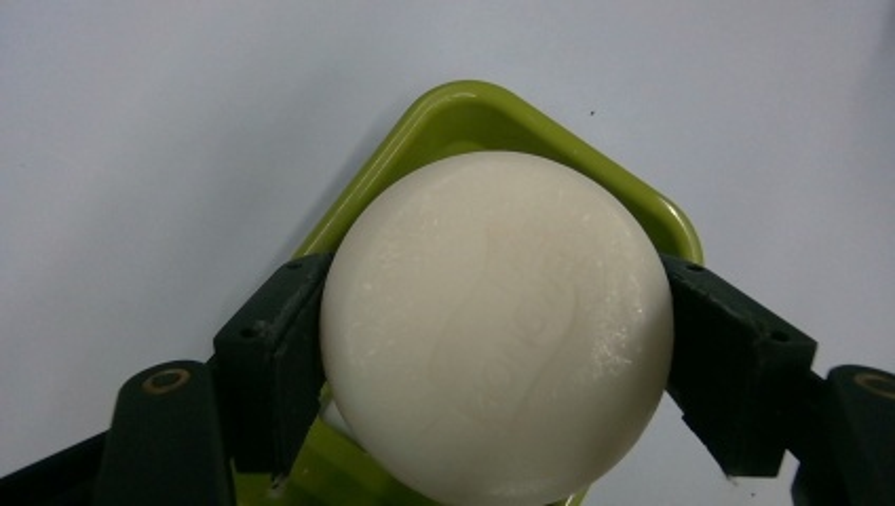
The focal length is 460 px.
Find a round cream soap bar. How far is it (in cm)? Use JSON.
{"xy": [494, 313], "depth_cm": 7.5}
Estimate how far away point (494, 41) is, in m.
0.17
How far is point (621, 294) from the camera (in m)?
0.08
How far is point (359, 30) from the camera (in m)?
0.17
